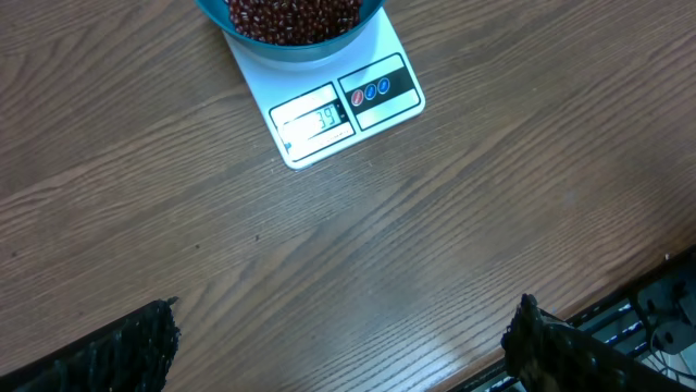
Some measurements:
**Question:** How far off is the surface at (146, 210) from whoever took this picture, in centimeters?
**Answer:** Looks like 34.0 centimeters.

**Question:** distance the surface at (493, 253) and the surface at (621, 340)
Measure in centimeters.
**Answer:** Close to 14.8 centimeters.

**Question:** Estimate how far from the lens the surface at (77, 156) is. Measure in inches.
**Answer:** Depth: 13.4 inches.

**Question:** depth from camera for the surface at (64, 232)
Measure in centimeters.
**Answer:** The camera is 33.4 centimeters from the surface at (64, 232).

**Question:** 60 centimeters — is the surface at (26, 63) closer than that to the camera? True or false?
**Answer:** True

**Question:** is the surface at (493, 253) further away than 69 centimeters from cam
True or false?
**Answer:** False

